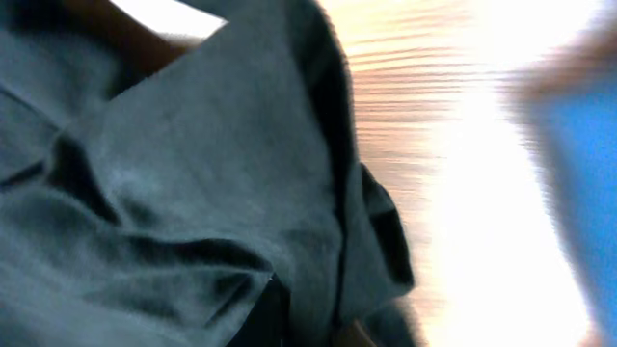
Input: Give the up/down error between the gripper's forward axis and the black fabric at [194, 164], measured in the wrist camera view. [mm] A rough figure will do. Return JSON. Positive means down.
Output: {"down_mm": -21}
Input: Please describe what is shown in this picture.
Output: The picture is a blurry close-up of bunched dark grey fabric in front of a light wood-grained surface, with a blurred white area and a blue area on the right.
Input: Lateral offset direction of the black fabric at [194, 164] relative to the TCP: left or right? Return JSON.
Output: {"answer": "left"}
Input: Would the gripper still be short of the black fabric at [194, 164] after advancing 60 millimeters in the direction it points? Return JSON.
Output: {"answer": false}
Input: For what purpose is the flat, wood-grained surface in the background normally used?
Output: Supporting objects placed on it
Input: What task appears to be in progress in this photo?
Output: A piece of cloth appears to be being handled, although the exact task is unclear.
